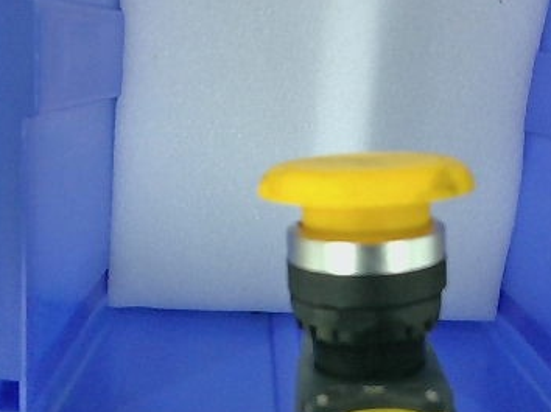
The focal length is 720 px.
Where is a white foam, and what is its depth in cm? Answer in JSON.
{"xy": [324, 5], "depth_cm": 29.3}
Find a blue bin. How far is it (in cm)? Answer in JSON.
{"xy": [106, 398], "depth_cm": 24.8}
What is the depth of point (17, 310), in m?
0.204
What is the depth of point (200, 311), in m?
0.320
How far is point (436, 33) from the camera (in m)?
0.299
